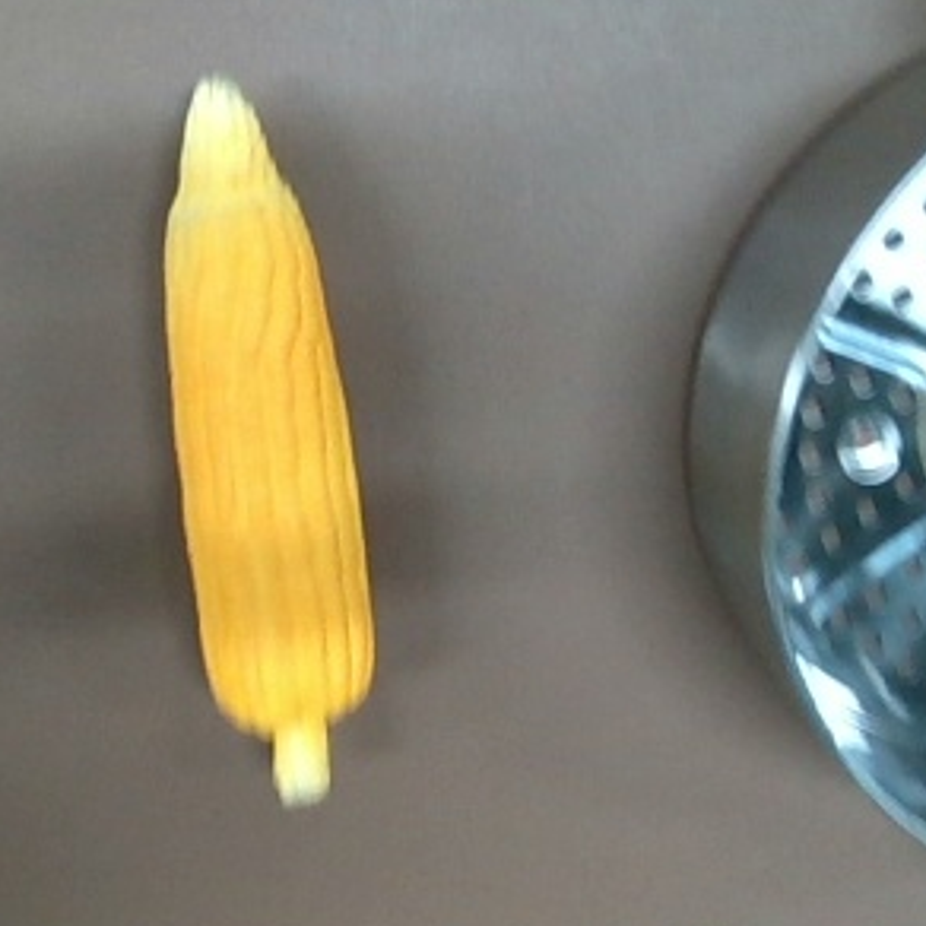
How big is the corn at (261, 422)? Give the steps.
Real size: about 20.9 cm
Endpoints: (221, 79), (305, 800)
Size in the image = sqrt((305 - 221)^2 + (800 - 79)^2) = 726 px
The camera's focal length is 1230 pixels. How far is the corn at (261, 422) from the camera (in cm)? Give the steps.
Depth = focal length * real size / size in the image = 1230 * 20.9 / 726 = 35.4 cm
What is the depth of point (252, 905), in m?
0.419
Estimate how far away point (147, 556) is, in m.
0.380
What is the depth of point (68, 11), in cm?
32.9
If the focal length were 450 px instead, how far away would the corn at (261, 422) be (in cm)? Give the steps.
Depth = focal length * real size / size in the image = 450 * 20.9 / 726 = 13.0 cm
